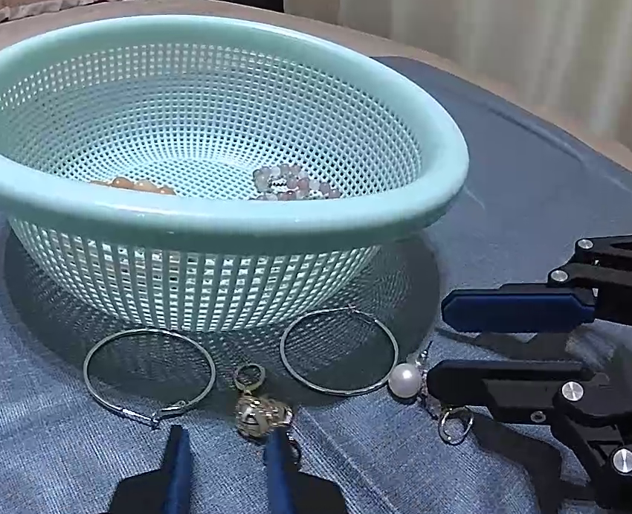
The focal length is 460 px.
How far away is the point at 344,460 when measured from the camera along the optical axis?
0.123 meters

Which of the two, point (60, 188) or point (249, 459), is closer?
point (60, 188)

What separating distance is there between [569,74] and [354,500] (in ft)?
3.843

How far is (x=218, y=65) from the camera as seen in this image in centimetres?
24.3

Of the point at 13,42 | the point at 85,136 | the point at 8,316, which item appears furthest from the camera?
the point at 13,42

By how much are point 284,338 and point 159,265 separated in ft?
0.200

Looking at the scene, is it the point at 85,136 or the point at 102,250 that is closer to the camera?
the point at 102,250

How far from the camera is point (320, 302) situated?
0.544 ft

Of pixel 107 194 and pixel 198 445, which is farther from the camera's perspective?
pixel 198 445

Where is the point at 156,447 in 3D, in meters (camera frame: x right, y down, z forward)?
(-0.043, 0.052, 0.112)

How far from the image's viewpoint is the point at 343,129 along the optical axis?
239 millimetres

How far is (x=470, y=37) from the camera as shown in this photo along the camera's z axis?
1.114 m

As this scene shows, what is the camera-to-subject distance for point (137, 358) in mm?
136

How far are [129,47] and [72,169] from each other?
0.076m

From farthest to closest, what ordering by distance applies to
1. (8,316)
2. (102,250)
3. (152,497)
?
1. (8,316)
2. (102,250)
3. (152,497)

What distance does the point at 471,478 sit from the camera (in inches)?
4.93

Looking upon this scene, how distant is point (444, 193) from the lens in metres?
0.127

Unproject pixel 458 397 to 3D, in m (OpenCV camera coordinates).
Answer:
(0.047, 0.043, 0.137)

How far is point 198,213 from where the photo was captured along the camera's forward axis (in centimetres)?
9.2

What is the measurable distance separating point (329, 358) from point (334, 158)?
125mm

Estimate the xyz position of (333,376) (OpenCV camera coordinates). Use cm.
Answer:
(0.6, 3.9, 14.8)

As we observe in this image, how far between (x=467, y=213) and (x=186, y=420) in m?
0.200

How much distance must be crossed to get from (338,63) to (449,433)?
18.7cm
